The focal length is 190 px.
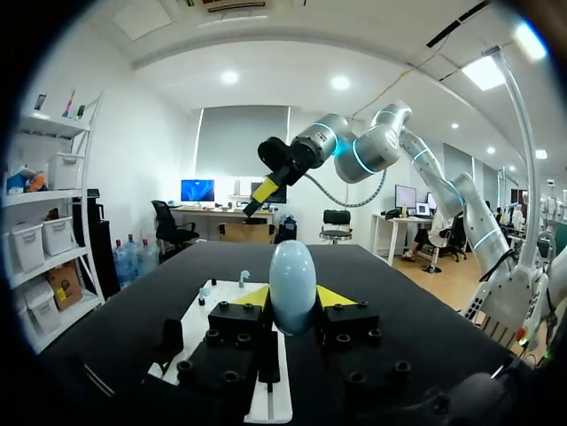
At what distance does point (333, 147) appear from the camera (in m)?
0.440

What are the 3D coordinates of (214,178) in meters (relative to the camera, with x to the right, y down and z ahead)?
(-1.248, -0.612, 2.793)

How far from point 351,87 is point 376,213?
6.480ft

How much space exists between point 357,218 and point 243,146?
2.164m

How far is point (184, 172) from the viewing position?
9.058 feet

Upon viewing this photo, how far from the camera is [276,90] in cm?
220.3

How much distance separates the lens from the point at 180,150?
2.650 m

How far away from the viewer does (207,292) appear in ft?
0.904

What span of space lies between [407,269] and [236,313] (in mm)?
2900

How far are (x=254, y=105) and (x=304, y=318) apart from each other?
10.759 ft

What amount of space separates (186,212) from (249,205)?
2184mm

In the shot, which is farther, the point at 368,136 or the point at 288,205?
the point at 288,205

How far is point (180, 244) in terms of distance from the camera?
1986 millimetres

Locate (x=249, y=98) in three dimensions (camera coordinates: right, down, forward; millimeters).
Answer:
(-672, -1846, 2458)

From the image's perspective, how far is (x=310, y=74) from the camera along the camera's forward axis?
70.70 inches

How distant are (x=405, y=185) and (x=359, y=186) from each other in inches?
37.43

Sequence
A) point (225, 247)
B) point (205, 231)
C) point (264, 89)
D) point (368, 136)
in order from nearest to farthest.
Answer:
point (368, 136), point (225, 247), point (264, 89), point (205, 231)

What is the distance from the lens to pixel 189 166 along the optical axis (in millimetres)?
2756

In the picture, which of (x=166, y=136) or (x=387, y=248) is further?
(x=387, y=248)

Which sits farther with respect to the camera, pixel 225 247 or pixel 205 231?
pixel 205 231

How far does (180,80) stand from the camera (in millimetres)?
1630

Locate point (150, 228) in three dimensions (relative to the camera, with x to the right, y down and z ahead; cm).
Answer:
(-197.6, 16.3, 204.7)

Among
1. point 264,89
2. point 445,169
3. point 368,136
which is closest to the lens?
point 368,136
